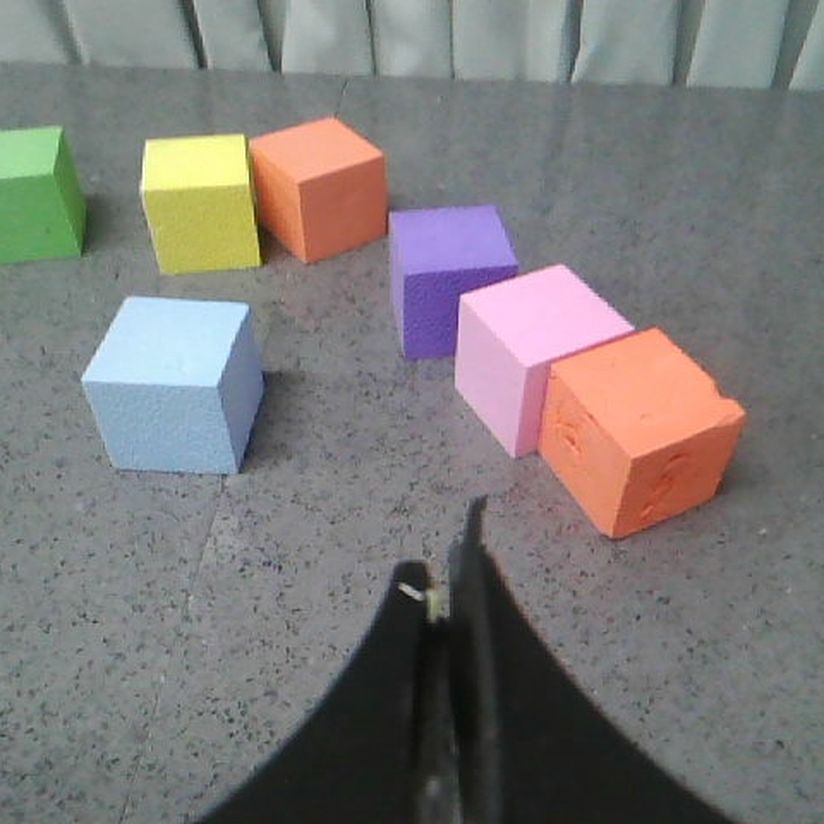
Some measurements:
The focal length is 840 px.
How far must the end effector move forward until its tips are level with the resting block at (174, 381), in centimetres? 24.6 centimetres.
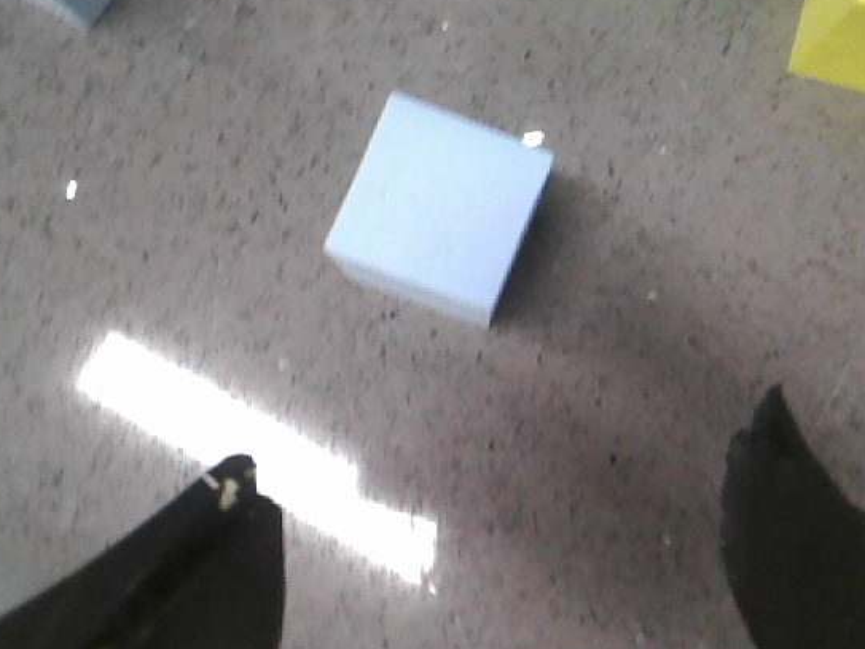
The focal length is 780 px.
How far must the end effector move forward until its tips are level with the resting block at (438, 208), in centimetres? 14.9 centimetres.
